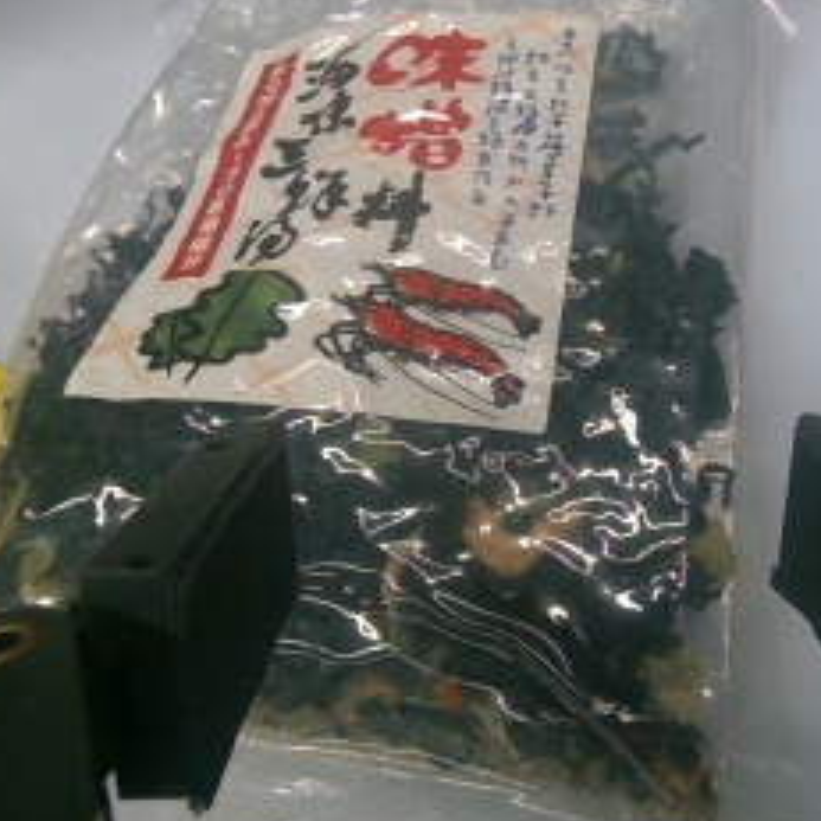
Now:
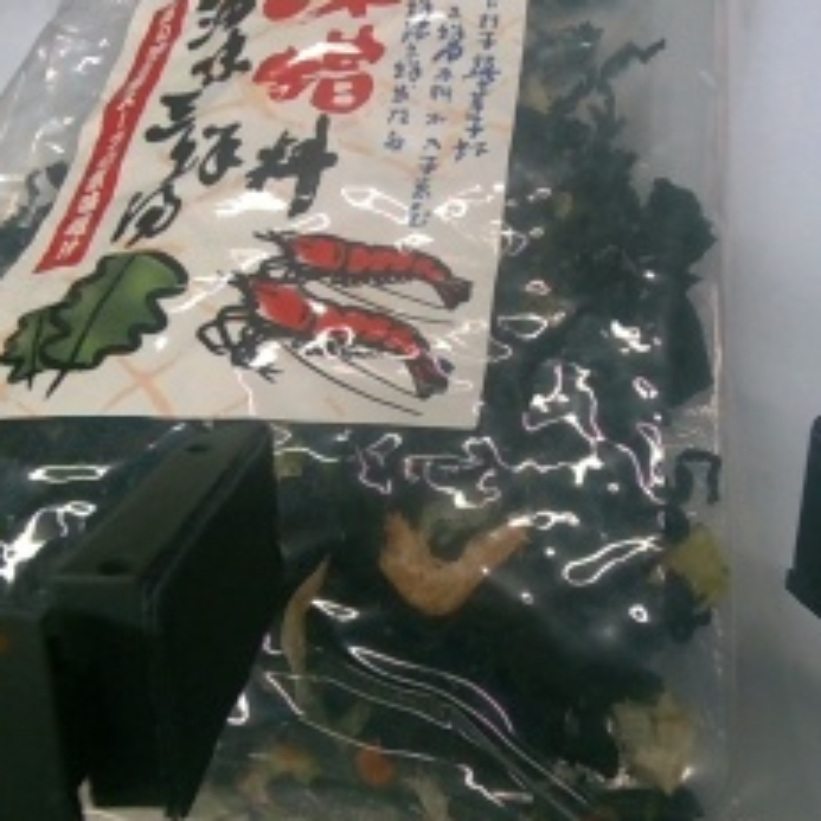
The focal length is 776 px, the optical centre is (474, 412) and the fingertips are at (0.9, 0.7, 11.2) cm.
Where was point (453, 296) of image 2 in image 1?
[525, 328]
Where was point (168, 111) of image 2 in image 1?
[281, 154]
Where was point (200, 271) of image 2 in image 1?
[316, 291]
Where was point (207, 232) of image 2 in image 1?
[321, 259]
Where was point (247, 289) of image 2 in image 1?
[355, 308]
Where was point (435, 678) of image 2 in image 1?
[505, 624]
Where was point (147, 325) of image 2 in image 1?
[271, 331]
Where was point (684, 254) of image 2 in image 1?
[712, 309]
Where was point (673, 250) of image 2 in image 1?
[704, 306]
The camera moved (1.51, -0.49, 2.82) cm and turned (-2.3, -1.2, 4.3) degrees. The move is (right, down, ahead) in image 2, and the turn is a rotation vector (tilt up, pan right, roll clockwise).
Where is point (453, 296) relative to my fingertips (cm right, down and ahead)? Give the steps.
Same point in image 1: (525, 328)
Lens distortion: small
Without the rotation = (525, 328) rotated by (2.3, 1.2, -4.3) degrees = (534, 292)
Disparity in x = 534 - 453 = 81 px
Pixels from centre = 534 - 474 = 60 px
Depth = (focal length · move right - pixels from centre · move ahead) / disparity = (776 · 1.51 - 60 · 2.82) / 81 = (1171.76 - 169.2) / 81 = 1002.56 / 81 = 12.4 cm
Right of the camera = (x - centre x) · depth / focal length = (453 - 474) · 12.4 / 776 = -0.3 cm
Down from the camera = (y - centre y) · depth / focal length = (296 - 412) · 12.4 / 776 = -1.9 cm
From the fingertips = (right, down, depth) - fingertips = (-0.3, -1.9, 12.4) - (0.9, 0.7, 11.2) = (-1.2, -2.6, 1.2) cm
Between the fingers? no
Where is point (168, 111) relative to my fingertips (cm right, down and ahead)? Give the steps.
Same point in image 1: (281, 154)
Lens distortion: small
Without the rotation = (281, 154) rotated by (2.3, 1.2, -4.3) degrees = (276, 135)
Disparity in x = 276 - 168 = 108 px
Pixels from centre = 276 - 474 = -198 px
Depth = (focal length · move right - pixels from centre · move ahead) / disparity = (776 · 1.51 - (-198) · 2.82) / 108 = (1171.76 - (-558.36)) / 108 = 1730.12 / 108 = 16.0 cm
Right of the camera = (x - centre x) · depth / focal length = (168 - 474) · 16.0 / 776 = -6.3 cm
Down from the camera = (y - centre y) · depth / focal length = (111 - 412) · 16.0 / 776 = -6.2 cm
From the fingertips = (right, down, depth) - fingertips = (-6.3, -6.2, 16.0) - (0.9, 0.7, 11.2) = (-7.2, -6.9, 4.8) cm
Between the fingers? no
